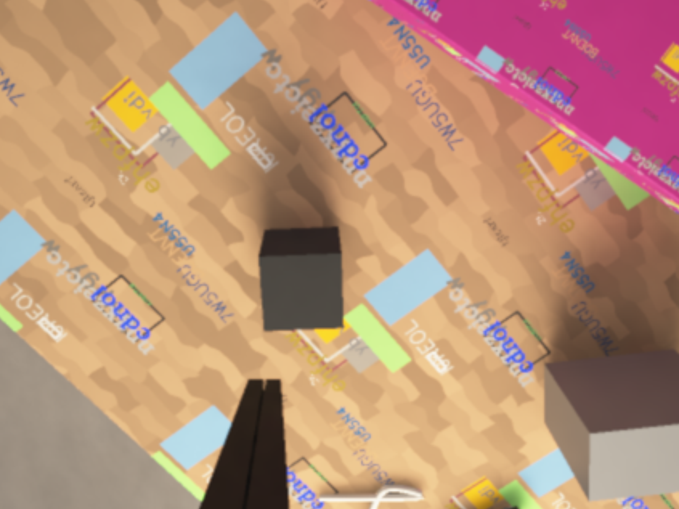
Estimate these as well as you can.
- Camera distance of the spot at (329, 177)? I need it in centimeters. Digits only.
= 35.3
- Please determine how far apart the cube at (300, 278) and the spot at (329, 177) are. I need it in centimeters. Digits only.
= 6.4
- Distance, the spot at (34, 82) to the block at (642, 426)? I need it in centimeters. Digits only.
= 37.4
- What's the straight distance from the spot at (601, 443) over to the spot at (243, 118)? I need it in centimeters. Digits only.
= 26.1
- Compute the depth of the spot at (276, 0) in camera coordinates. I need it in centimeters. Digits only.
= 31.8
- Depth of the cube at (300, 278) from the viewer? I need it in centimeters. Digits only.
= 32.8
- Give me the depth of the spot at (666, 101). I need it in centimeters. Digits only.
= 27.2
